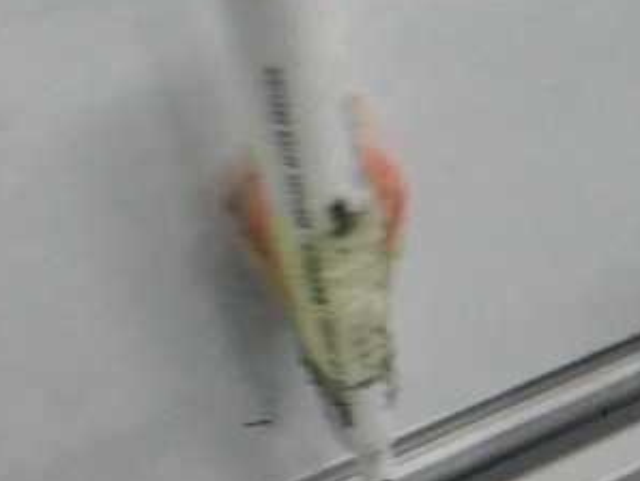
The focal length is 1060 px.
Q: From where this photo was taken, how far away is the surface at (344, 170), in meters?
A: roughly 0.160 meters
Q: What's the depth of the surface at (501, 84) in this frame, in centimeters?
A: roughly 19.8 centimeters
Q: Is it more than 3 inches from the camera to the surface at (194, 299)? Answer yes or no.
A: yes
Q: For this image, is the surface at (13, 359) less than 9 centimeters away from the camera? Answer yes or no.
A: no
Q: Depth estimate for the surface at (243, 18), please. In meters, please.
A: roughly 0.141 meters
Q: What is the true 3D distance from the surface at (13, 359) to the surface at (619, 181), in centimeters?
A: roughly 13.2 centimeters
